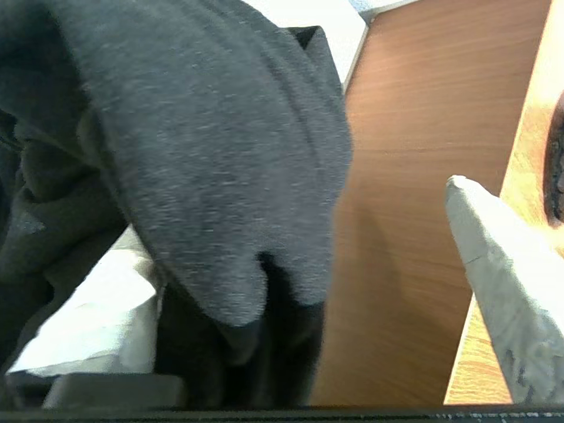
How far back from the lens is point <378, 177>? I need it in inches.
The camera is separated from point <378, 177> by 10.5 in.
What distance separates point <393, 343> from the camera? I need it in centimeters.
The estimated depth of point <393, 343> from the camera is 20.9 cm.
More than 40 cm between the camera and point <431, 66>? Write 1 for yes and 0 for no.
0
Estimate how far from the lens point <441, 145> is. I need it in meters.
The z-distance from the camera to point <441, 145> is 0.239 m.
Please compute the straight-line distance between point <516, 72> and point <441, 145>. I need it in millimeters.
Taking depth into account, point <516, 72> and point <441, 145> are 59 mm apart.
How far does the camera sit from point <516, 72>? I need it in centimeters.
The distance between the lens and point <516, 72> is 22.2 cm.
